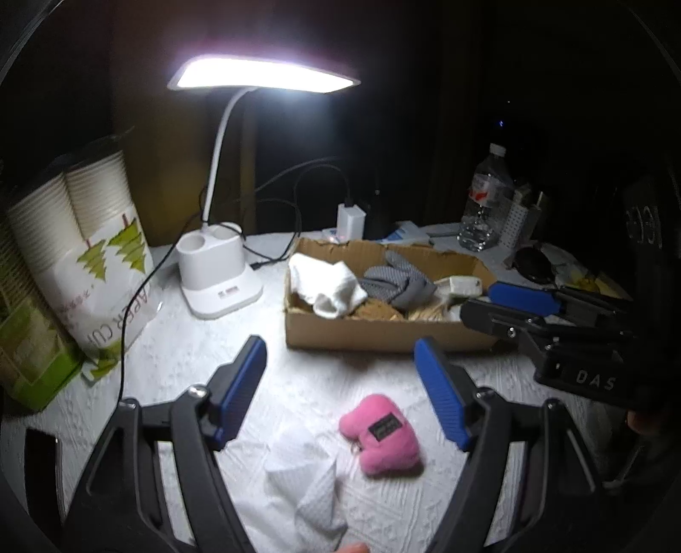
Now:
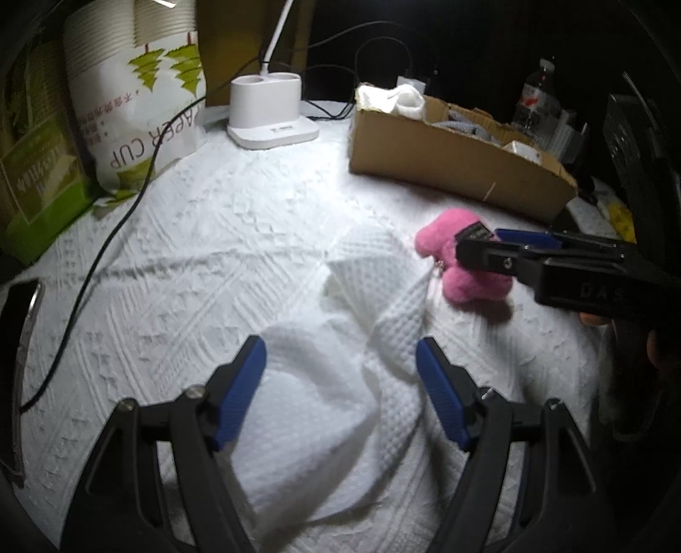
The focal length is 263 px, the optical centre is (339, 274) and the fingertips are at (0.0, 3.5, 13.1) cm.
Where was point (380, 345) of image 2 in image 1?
[304, 517]
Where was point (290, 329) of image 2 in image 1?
[247, 507]
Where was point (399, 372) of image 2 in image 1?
[320, 529]
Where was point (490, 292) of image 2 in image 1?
[396, 464]
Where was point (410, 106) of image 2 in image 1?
[328, 312]
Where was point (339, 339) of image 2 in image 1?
[278, 512]
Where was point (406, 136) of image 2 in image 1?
[330, 325]
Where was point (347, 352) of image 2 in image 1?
[284, 519]
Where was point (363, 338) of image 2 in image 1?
[293, 511]
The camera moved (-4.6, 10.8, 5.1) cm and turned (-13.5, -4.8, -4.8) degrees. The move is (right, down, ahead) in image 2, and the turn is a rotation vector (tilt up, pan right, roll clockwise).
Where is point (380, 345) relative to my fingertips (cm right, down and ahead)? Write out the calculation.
In image 1: (304, 517)
Lens distortion: too large to triangulate
Depth by eye ≈ 11.7 cm
Right of the camera ≈ 1.9 cm
Down from the camera ≈ 3.3 cm
From the fingertips = (right, down, depth) − fingertips = (1.9, 3.3, 11.7) − (0.0, 3.5, 13.1) = (1.9, -0.2, -1.4) cm
Would the fingertips close on that exact spot? yes
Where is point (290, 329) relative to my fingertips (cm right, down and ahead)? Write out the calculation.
In image 1: (247, 507)
Lens distortion: too large to triangulate
Depth by eye ≈ 11.8 cm
Right of the camera = (x − centre x) × depth ÷ focal length = (290 − 339) × 11.8 ÷ 263 = -2.2 cm
Down from the camera = (y − centre y) × depth ÷ focal length = (329 − 274) × 11.8 ÷ 263 = 2.5 cm
From the fingertips = (right, down, depth) − fingertips = (-2.2, 2.5, 11.8) − (0.0, 3.5, 13.1) = (-2.2, -1.0, -1.3) cm
Would the fingertips close on that exact spot? maybe
